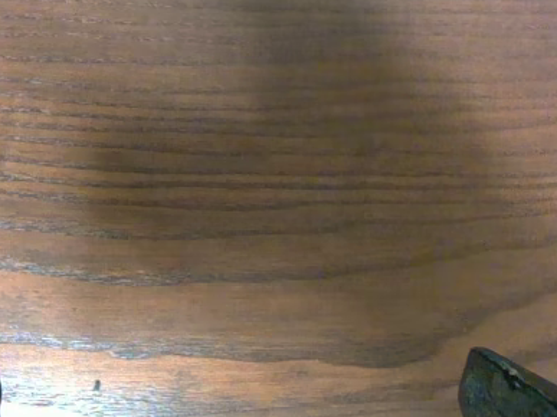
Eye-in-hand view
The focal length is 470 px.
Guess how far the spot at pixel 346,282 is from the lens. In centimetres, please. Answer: It's 19.0 cm away.
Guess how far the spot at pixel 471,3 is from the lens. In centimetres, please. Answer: It's 22.4 cm away.
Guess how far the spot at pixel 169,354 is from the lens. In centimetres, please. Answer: It's 16.8 cm away.
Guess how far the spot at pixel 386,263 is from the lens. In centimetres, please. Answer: It's 19.6 cm away.
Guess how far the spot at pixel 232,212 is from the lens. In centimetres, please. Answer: It's 18.1 cm away.
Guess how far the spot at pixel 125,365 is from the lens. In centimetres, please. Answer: It's 16.3 cm away.
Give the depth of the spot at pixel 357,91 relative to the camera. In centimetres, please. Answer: I'd say 20.2 cm.
